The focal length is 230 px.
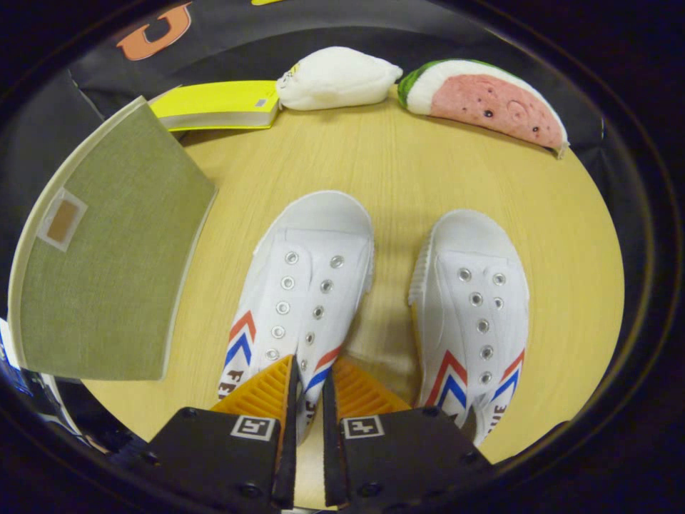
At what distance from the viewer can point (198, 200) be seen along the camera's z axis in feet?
0.661

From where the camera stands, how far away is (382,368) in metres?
0.152

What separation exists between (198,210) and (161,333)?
151mm

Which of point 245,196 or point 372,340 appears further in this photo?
point 245,196

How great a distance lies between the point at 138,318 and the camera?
5.09 inches

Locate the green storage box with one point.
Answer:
(105, 264)

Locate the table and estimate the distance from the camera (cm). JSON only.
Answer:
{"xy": [391, 165], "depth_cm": 23.4}

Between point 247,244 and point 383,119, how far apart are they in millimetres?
271

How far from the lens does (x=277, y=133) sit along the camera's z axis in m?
0.269

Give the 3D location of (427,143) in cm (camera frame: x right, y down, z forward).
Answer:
(11.6, -16.7, 24.8)

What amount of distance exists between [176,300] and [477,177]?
37.5cm

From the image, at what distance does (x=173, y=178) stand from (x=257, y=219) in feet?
0.324

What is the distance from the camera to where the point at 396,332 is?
0.166 metres

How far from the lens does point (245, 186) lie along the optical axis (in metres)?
0.233

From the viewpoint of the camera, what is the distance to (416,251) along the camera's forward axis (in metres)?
0.194

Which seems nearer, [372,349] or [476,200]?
[372,349]

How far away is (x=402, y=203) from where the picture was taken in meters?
0.214

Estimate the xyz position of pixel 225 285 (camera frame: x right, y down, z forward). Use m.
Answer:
(-0.105, 0.029, 0.186)
